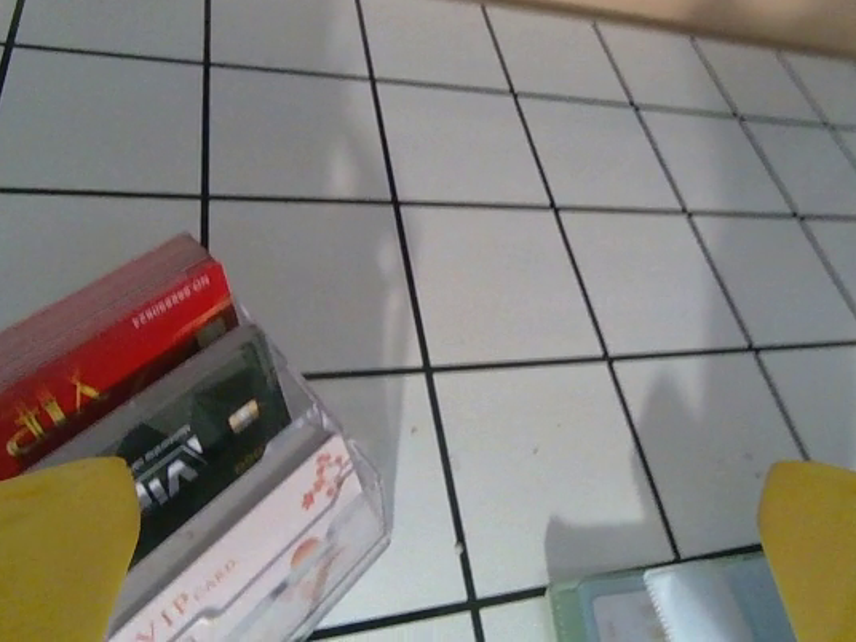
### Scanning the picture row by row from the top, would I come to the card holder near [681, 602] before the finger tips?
no

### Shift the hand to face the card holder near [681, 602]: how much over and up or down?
10.0 cm right and 17.2 cm down

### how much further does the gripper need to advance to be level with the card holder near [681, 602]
around 10.3 cm

